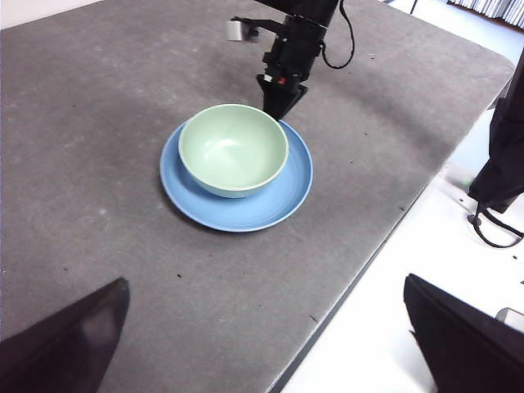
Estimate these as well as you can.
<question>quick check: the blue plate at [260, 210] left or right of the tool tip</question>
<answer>Left</answer>
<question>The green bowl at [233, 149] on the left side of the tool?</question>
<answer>Yes</answer>
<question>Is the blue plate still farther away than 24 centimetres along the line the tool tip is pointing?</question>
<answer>Yes</answer>
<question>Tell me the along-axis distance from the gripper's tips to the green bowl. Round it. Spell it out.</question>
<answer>Forty-four centimetres</answer>
